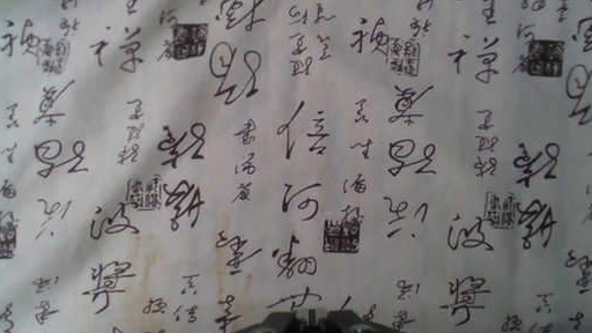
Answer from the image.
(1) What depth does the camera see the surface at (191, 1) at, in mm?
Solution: ~437 millimetres
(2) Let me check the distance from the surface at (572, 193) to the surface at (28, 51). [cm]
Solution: ~47.2 centimetres
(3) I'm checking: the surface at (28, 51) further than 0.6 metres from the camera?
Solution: no
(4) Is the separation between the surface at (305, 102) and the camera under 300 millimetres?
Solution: no
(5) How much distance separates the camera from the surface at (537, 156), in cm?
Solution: ~43.7 centimetres
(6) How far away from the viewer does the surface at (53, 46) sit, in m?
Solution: ~0.444 metres
